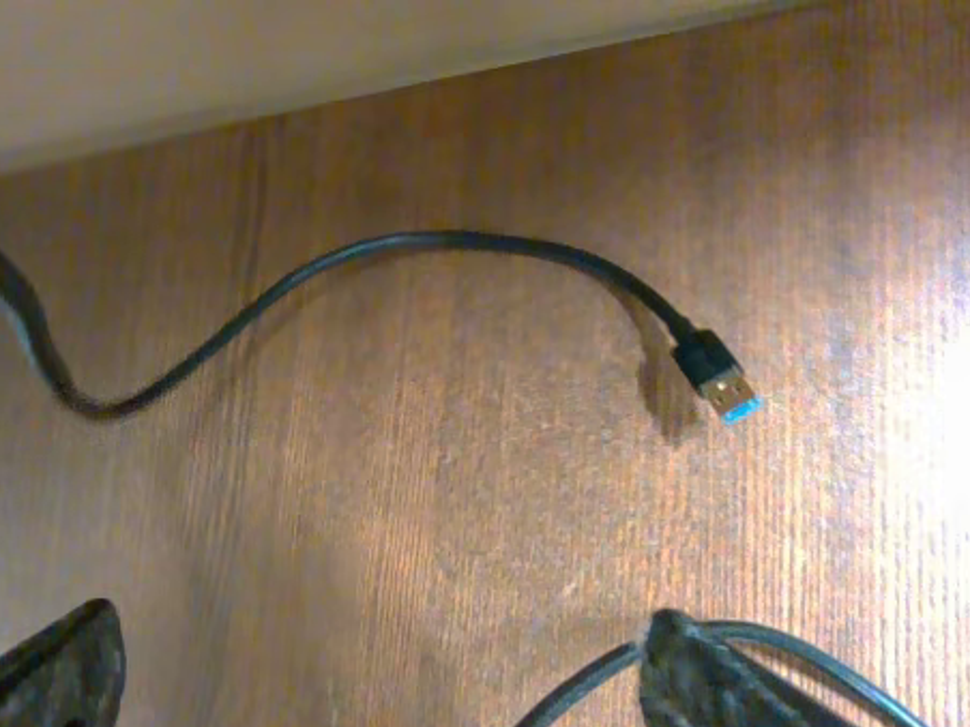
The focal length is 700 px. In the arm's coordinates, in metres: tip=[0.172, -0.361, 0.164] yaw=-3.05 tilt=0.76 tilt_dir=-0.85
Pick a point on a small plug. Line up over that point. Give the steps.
Small plug: pixel (707, 363)
Spot straight below the gripper: (634, 557)
Offset right in the image ≈ 0.029 m
Offset up in the image ≈ 0.064 m
Image right, in the arm's axes = (cos(yaw), sin(yaw)) = (cos(-3.05), sin(-3.05)) = (-0.996, -0.091)
Image up, in the arm's axes = (-sin(yaw), cos(yaw)) = (0.091, -0.996)
Move = offset right × image right + offset up × image up = 0.029 × (-0.996, -0.091) + 0.064 × (0.091, -0.996) = (-0.023, -0.066) m
New position = tip + move = (0.172, -0.361) + (-0.023, -0.066) = (0.149, -0.427) m
Distance to move = √((-0.023)² + (-0.066)²) = 0.070 m
Lined up before moving (within 0.02 m)? 0.070 ≥ 0.02, so no
